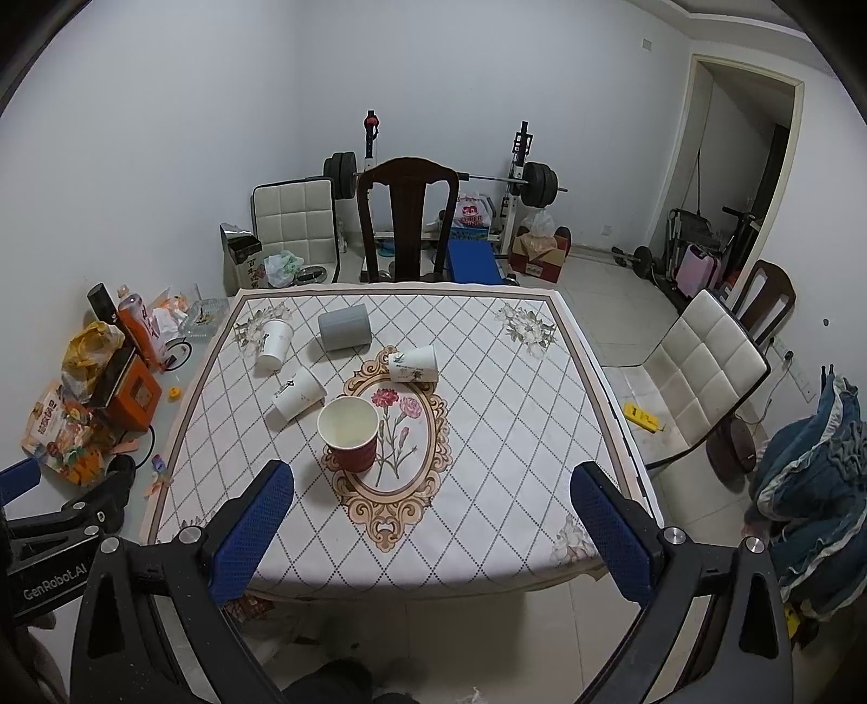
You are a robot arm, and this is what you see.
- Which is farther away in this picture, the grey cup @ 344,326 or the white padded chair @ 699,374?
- The white padded chair.
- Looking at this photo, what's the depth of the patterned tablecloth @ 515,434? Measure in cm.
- 57.3 cm.
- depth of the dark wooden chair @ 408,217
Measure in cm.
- 130.1 cm.
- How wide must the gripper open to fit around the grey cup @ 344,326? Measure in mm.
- 101 mm.
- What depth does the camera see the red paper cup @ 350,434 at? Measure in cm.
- 44.2 cm.
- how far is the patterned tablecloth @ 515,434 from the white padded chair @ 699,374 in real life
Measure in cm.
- 81.2 cm.
